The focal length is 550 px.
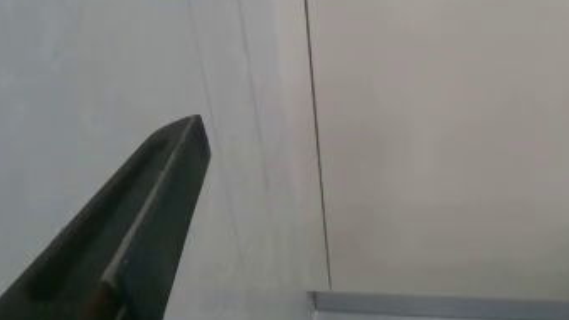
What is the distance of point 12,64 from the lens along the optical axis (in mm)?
249

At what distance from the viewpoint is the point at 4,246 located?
24.8 centimetres

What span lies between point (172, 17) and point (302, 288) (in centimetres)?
52.9

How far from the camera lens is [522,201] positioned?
70.0 centimetres

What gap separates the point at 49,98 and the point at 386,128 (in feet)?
1.530

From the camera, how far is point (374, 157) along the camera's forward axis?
2.307 feet

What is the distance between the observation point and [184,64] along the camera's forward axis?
1.327 feet

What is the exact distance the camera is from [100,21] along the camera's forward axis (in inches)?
12.02

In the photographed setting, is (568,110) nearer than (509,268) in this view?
Yes

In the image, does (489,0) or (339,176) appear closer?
(489,0)

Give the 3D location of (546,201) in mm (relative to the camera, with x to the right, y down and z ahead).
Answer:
(348, 55, 693)

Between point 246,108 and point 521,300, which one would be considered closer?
point 246,108

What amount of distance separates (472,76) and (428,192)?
0.581 feet

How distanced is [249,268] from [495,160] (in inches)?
13.30

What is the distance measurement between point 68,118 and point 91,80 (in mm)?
27

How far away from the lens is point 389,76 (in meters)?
0.636

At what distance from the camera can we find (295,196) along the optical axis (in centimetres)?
74.6

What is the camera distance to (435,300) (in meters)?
0.867

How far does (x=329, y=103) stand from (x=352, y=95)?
0.102 feet

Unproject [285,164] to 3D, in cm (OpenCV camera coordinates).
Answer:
(0.3, 0.5, 69.1)

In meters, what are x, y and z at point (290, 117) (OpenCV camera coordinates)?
(0.009, -0.053, 0.687)
